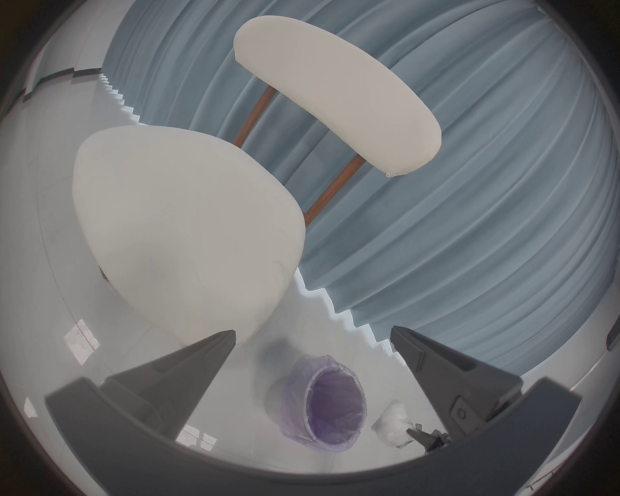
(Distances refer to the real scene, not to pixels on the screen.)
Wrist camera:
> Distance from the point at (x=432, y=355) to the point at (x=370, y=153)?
Estimated: 0.325 meters.
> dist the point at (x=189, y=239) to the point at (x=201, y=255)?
Looks like 0.025 meters.
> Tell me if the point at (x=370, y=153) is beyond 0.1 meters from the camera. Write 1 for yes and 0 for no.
1
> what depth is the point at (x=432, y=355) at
Somewhere near 0.055 meters.
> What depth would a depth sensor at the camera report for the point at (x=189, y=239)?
The camera is 0.160 meters from the point at (x=189, y=239).
